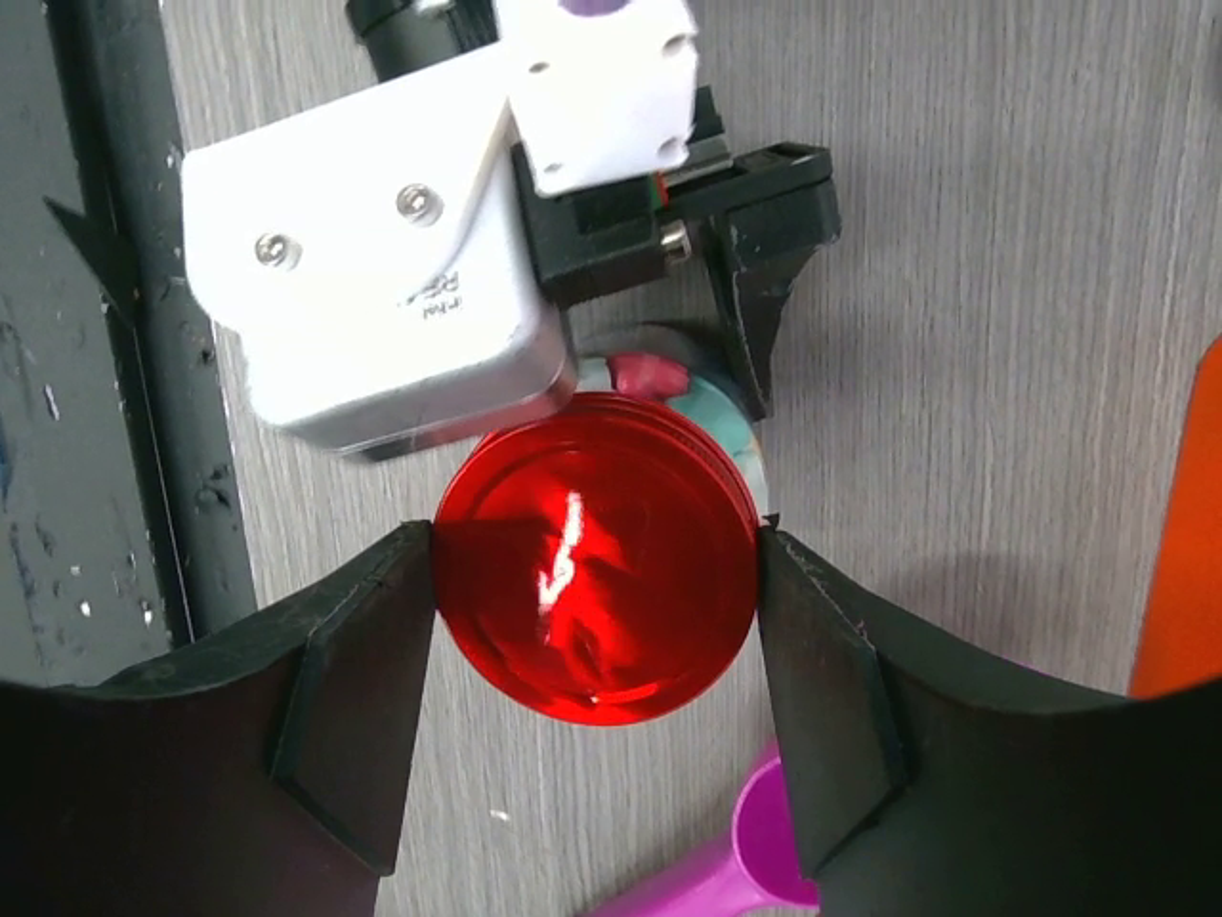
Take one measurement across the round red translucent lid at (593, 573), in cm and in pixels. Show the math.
Physical size ≈ 6.2 cm
Opposite edges: (590, 723), (598, 394)
Apparent size = √((598 - 590)² + (723 - 394)²) = 329 px
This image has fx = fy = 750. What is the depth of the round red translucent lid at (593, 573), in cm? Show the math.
Distance = focal length × physical size / apparent size = 750 × 6.2 / 329 = 14.1 cm
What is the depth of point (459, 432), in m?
0.11
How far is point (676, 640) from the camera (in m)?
0.14
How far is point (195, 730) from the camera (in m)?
0.06
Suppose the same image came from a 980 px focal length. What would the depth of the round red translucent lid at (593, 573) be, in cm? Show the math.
Distance = focal length × physical size / apparent size = 980 × 6.2 / 329 = 18.5 cm
